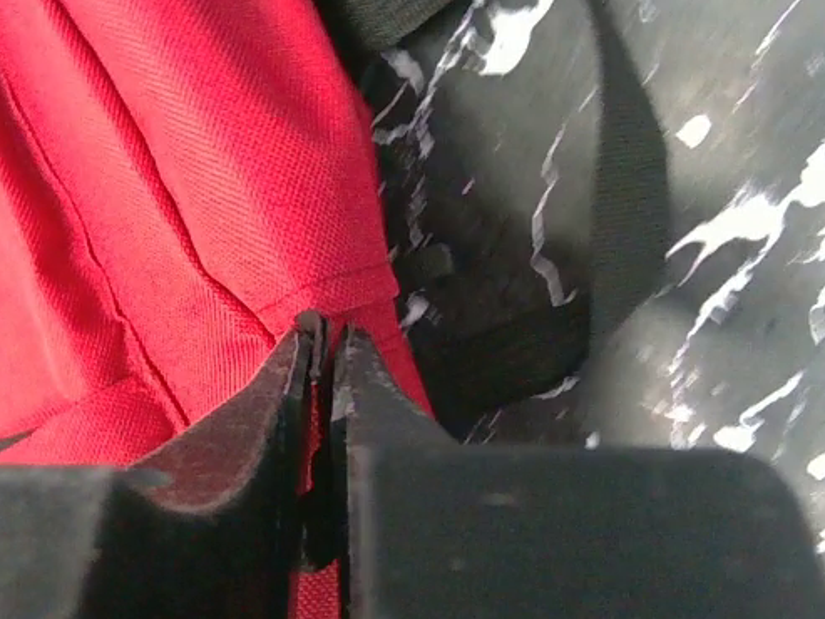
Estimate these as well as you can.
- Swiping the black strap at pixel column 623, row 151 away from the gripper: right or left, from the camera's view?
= right
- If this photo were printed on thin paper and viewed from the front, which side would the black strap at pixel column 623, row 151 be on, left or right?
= right
